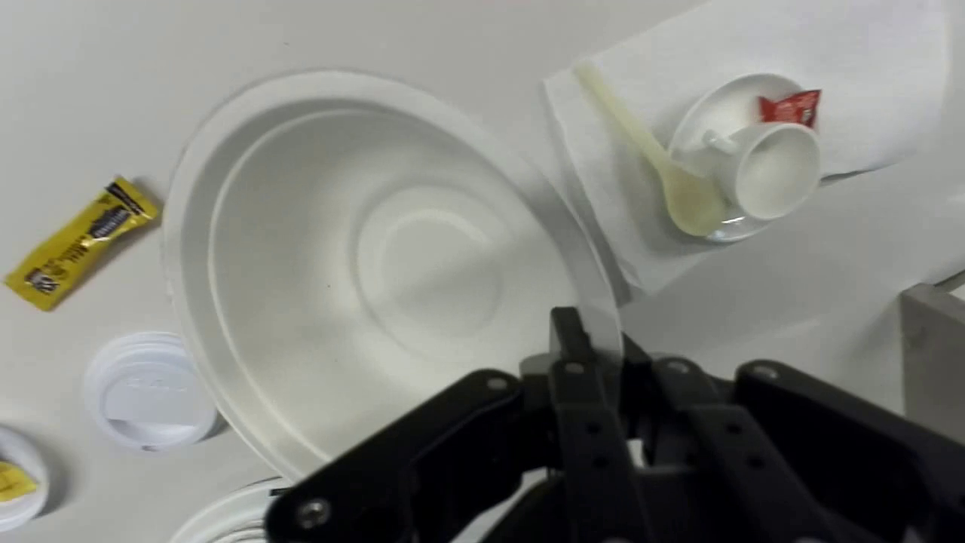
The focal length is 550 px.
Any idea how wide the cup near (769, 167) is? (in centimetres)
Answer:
7.0 cm
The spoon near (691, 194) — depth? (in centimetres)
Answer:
The camera is 38.6 cm from the spoon near (691, 194).
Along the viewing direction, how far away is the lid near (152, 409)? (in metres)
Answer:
About 0.373 m from the camera.
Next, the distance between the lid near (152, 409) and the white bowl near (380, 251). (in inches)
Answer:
They're about 10.6 in apart.
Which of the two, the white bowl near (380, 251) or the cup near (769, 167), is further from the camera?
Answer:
The cup, it's more distant.
